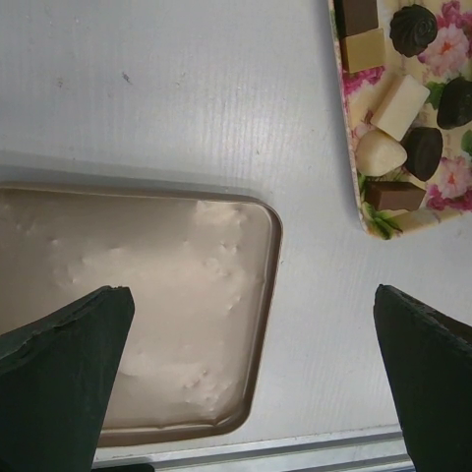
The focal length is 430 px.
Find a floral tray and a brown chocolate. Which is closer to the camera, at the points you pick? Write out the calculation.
Floral tray: pixel (454, 197), depth: about 32.3 cm
Brown chocolate: pixel (390, 196), depth: about 28.5 cm
Depths: 28.5 < 32.3
Closer: brown chocolate
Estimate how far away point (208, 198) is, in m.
0.271
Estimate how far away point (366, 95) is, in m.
0.276
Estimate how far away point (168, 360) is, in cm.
30.2
